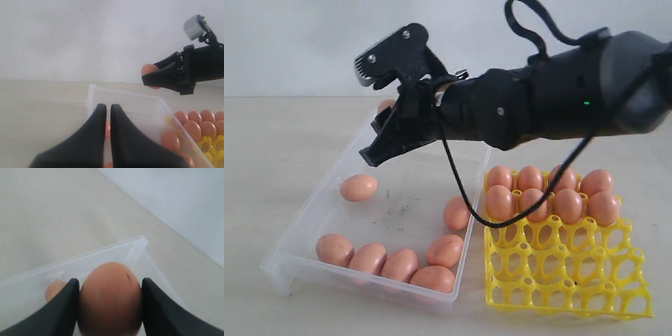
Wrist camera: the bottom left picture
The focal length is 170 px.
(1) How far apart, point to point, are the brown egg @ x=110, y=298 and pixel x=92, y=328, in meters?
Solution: 0.02 m
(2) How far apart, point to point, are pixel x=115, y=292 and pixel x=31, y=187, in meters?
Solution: 0.48 m
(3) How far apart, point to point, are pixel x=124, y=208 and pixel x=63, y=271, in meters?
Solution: 0.28 m
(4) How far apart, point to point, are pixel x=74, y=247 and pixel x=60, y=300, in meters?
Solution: 0.29 m
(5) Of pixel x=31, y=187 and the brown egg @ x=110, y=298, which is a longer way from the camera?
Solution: Pixel x=31, y=187
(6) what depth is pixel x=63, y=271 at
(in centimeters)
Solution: 29 cm
